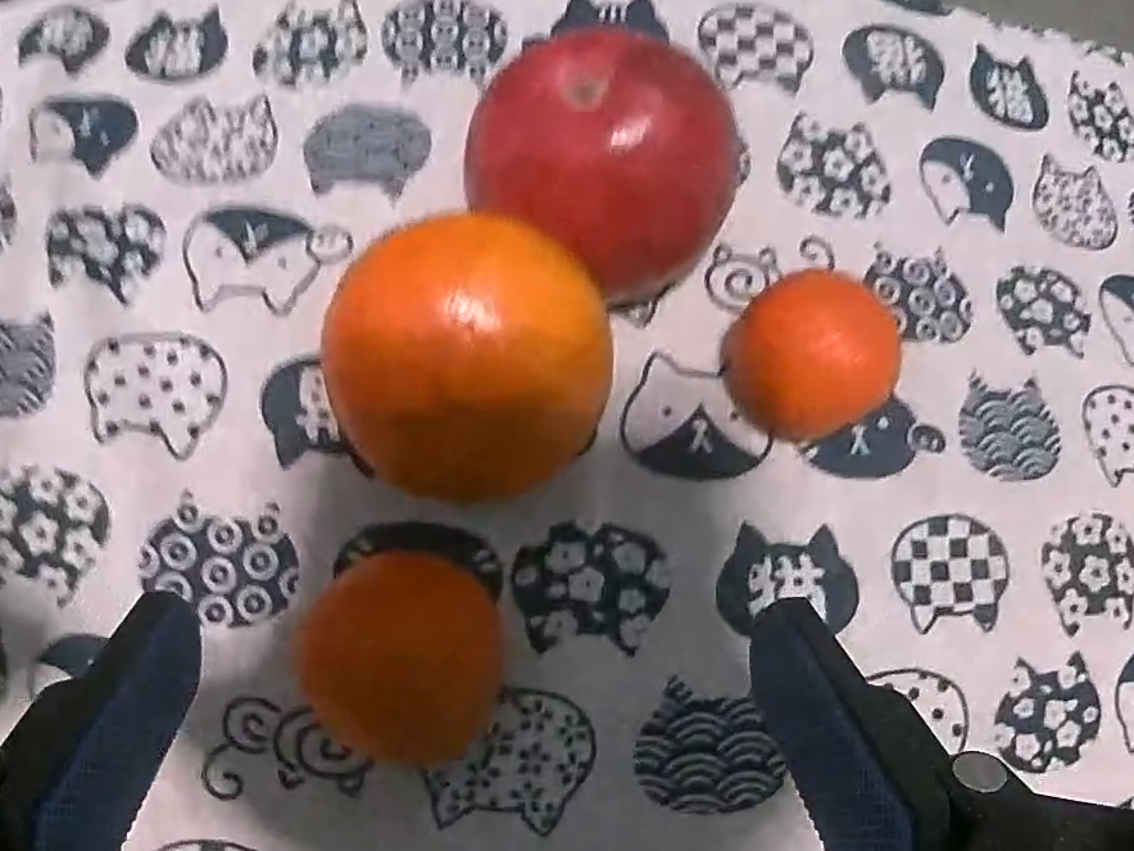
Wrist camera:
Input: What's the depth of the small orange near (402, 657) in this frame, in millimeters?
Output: 151 millimeters
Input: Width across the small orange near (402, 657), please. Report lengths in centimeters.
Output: 4.4 centimeters
